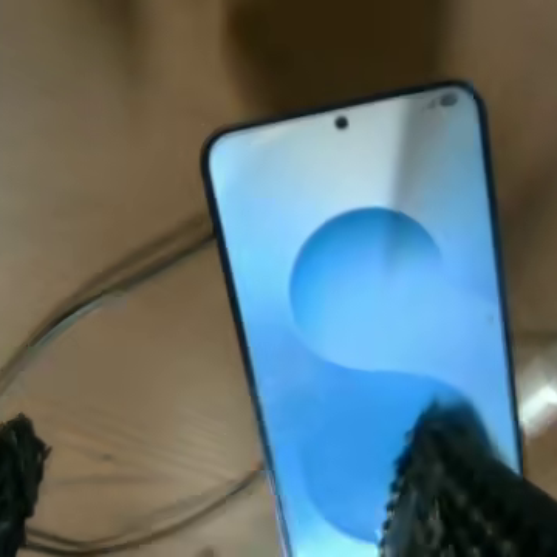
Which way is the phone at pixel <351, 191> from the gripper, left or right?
right
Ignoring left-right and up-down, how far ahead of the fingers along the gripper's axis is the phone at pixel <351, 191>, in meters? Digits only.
0.015
